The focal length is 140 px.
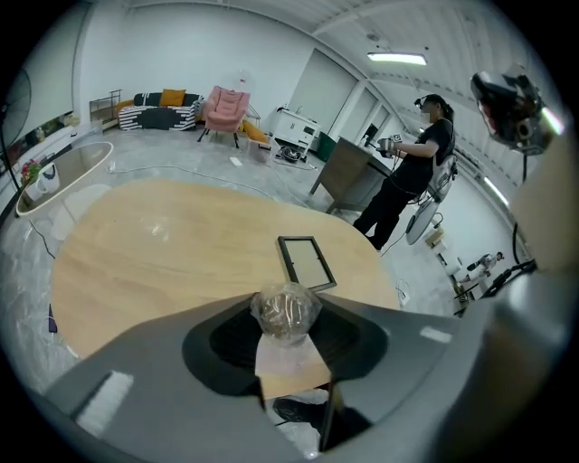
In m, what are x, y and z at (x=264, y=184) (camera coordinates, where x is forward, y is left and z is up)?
(1.444, 0.270, 0.513)

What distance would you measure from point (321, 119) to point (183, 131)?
3.547 m

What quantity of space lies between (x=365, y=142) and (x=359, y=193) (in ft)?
2.188

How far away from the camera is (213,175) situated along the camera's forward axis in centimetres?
119.4

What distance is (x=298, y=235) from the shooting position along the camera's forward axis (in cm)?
40.8

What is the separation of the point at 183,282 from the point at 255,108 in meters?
3.766

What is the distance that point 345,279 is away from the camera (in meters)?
0.359

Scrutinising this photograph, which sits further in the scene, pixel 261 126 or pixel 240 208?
pixel 261 126

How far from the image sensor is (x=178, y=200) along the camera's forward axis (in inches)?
12.21

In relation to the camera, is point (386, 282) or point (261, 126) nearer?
point (386, 282)

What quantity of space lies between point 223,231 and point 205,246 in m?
0.057

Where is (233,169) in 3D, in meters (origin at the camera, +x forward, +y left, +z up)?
(1.422, 0.633, 0.710)

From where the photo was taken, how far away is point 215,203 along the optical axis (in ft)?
1.177

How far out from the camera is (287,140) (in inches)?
118.18

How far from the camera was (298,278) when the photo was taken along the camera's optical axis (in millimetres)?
300

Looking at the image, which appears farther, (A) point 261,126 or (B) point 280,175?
(A) point 261,126

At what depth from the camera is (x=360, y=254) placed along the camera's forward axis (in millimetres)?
473

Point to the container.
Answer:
(286, 311)
